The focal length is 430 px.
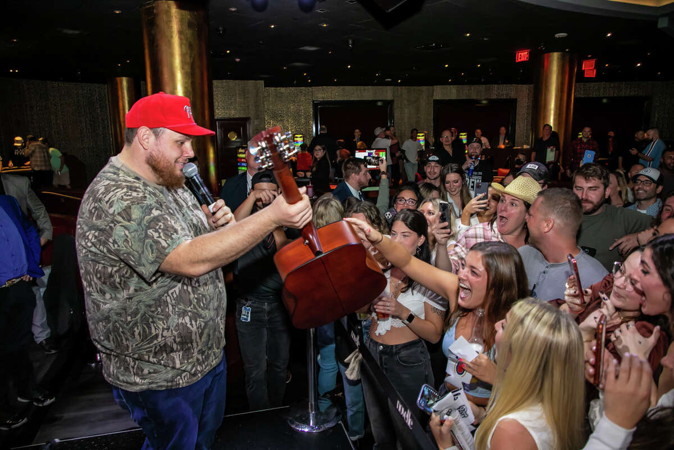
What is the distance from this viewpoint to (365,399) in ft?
8.18

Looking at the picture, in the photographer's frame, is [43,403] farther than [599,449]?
Yes

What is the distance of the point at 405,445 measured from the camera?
187 centimetres

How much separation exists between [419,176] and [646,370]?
376 inches

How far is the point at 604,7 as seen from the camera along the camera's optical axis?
24.2ft

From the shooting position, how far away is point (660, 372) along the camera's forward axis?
1515mm

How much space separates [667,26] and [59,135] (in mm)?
15792

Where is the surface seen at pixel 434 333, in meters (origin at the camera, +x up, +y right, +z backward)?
(-0.59, 0.53, -2.35)

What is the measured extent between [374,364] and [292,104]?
1545cm

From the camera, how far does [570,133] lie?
11.2 meters

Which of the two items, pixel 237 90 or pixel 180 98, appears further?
pixel 237 90

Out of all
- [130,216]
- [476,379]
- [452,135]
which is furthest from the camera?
[452,135]

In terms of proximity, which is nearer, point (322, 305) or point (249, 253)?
point (322, 305)

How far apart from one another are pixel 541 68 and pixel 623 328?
11146 mm

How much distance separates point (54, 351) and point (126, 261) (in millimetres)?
3576

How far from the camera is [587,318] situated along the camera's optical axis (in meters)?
1.81

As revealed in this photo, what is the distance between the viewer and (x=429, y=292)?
99.1 inches

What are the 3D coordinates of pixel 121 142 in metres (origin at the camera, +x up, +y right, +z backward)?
(2.36, -6.16, -12.34)

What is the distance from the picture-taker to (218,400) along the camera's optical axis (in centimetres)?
202

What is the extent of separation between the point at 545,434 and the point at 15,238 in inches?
143

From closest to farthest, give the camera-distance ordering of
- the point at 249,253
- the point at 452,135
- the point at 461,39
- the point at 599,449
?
the point at 599,449, the point at 249,253, the point at 452,135, the point at 461,39

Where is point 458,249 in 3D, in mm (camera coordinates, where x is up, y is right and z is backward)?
(-177, 876, -3133)

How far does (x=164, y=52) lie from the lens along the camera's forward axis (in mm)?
5258
